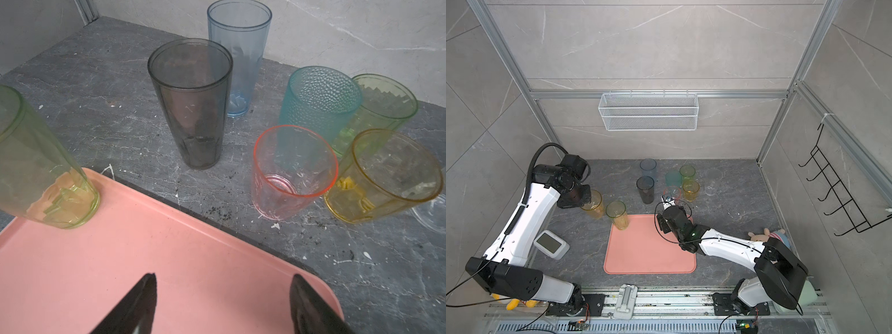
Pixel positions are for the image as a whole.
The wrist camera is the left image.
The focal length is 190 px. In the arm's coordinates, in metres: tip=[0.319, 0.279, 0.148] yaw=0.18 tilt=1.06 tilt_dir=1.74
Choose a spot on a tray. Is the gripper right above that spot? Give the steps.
Tray: pixel (78, 267)
Where the gripper would land: (218, 298)
Offset right in the image ≈ -0.158 m
Offset up in the image ≈ 0.028 m
Image right, in the arm's axes = (cos(yaw), sin(yaw)) = (cos(0.18), sin(0.18)) = (0.984, 0.179)
Image up, in the arm's axes = (-sin(yaw), cos(yaw)) = (-0.179, 0.984)
Move = offset right * image right + offset up * image up = -0.158 * (0.984, 0.179) + 0.028 * (-0.179, 0.984) = (-0.160, -0.001) m
Target = tip + move = (0.319, 0.279) + (-0.160, -0.001) = (0.159, 0.278) m
Distance to move = sqrt((-0.160)^2 + (-0.001)^2) = 0.160 m
Lined up (within 0.02 m)? 0.160 >= 0.02, so no
